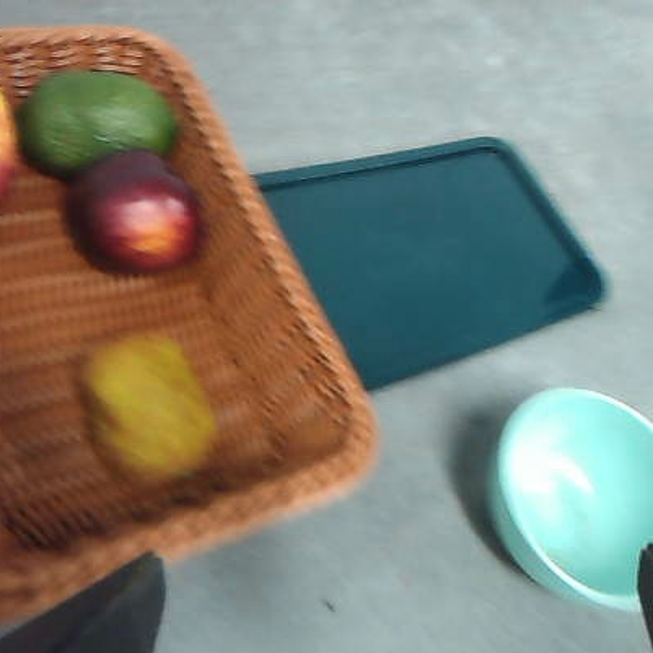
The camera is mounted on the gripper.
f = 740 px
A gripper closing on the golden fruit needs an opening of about 4.9 cm.
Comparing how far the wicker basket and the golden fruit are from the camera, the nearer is the golden fruit.
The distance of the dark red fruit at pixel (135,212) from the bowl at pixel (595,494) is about 30.8 cm.
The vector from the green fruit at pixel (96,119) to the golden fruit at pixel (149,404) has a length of 16.5 cm.
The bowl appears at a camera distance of 46.0 cm.
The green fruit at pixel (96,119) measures 4.9 cm across.
